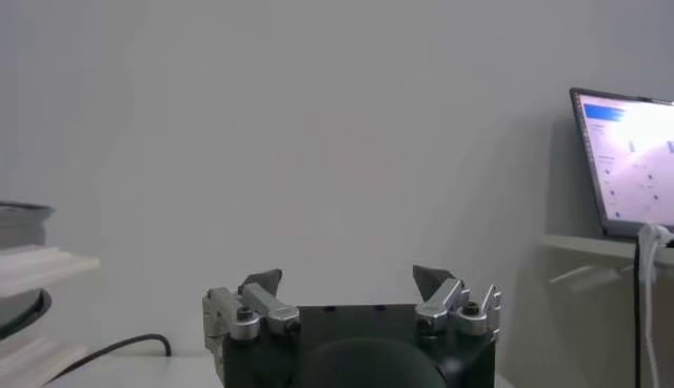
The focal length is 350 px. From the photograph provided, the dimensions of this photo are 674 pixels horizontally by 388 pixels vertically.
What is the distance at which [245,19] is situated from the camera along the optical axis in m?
0.565

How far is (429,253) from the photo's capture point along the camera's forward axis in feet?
2.012

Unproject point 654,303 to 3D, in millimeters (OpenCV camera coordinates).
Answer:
(375, 122, 408)

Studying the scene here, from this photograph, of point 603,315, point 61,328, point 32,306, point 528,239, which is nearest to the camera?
point 32,306

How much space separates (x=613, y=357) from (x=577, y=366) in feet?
0.296

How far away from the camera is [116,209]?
52.1 centimetres

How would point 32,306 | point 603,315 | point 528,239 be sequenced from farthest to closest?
point 528,239, point 603,315, point 32,306

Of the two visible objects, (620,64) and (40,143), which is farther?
(620,64)

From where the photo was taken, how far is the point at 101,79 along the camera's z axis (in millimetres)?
523

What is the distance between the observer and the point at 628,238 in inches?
21.71

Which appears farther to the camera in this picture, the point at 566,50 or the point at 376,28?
the point at 566,50

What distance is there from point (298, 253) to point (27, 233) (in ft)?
1.260

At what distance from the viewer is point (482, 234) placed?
2.079 ft

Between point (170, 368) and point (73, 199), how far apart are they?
286 millimetres

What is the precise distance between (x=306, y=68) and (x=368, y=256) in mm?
334

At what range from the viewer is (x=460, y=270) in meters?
0.622

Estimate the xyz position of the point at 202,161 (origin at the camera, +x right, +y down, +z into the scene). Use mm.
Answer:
(-216, -60, 546)

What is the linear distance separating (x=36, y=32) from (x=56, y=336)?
1.467ft

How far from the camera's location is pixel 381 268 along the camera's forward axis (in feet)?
1.949

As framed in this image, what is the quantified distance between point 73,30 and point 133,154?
204mm

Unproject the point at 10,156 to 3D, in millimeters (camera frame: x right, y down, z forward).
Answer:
(-478, -63, 498)

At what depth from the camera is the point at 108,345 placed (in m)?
0.509
